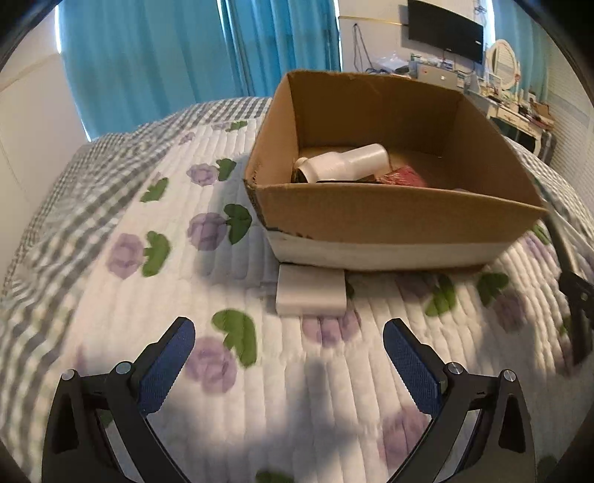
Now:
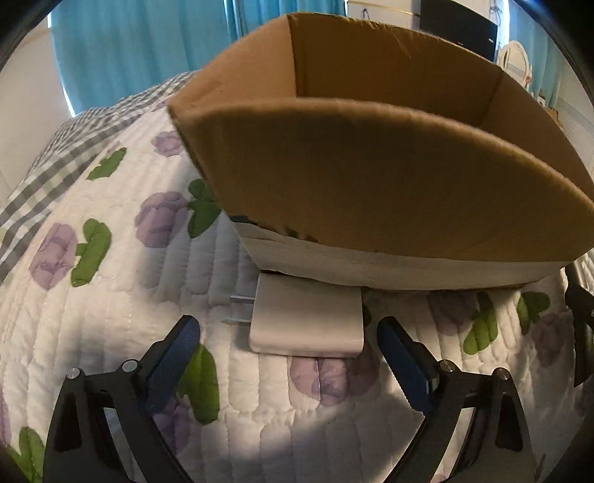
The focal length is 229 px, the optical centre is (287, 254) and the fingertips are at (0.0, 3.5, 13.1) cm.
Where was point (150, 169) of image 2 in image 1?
[191, 196]
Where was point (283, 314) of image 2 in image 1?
[295, 289]
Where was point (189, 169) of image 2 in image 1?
[222, 196]
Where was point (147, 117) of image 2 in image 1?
[177, 151]
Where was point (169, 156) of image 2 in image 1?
[203, 185]
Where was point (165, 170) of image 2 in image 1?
[203, 197]
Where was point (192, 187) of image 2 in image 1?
[227, 210]
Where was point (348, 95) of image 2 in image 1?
[336, 134]
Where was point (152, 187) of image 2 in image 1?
[195, 209]
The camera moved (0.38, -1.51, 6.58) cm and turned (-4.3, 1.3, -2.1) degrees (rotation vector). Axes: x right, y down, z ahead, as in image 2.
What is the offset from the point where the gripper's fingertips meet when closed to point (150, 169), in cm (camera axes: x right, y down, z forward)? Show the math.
Match in image 1: (191, 196)
Lens distortion: too large to triangulate
Estimated depth ≈ 14.8 cm
Right of the camera ≈ -10.8 cm
Down from the camera ≈ -6.6 cm
Offset = (right, down, depth) - fingertips = (-10.8, -6.6, 14.8) - (0.0, 3.5, 13.1) = (-10.8, -10.1, 1.7) cm
Would closing now pinch that exact spot? no
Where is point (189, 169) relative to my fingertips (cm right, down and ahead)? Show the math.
Match in image 1: (222, 196)
Lens distortion: too large to triangulate
Estimated depth ≈ 15.3 cm
Right of the camera ≈ -7.4 cm
Down from the camera ≈ -6.4 cm
Offset = (right, down, depth) - fingertips = (-7.4, -6.4, 15.3) - (0.0, 3.5, 13.1) = (-7.4, -9.9, 2.2) cm
Would closing now pinch that exact spot? no
